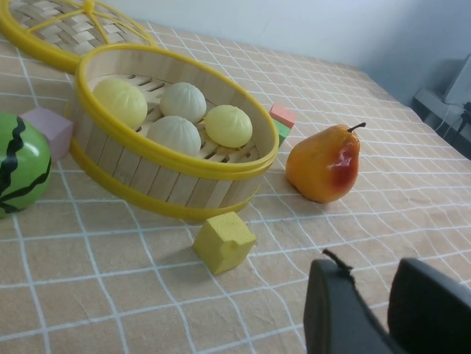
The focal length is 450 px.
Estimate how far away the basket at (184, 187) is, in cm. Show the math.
Actual span ~ 19.1 cm
Edges: (75, 93), (262, 175)
Span in the image = sqrt((262 - 75)**2 + (175 - 93)**2) = 204 px
Distance = focal length * actual span / span in the image = 450 * 19.1 / 204 = 42.1 cm
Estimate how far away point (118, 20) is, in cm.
64.7
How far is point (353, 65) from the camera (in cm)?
114.4
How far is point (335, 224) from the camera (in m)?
0.518
